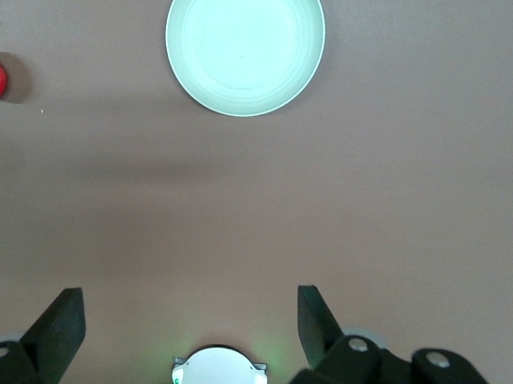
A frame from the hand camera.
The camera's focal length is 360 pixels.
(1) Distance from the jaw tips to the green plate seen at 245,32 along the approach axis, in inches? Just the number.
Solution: 15.3
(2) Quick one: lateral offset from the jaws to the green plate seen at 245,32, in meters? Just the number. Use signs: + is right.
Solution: 0.058
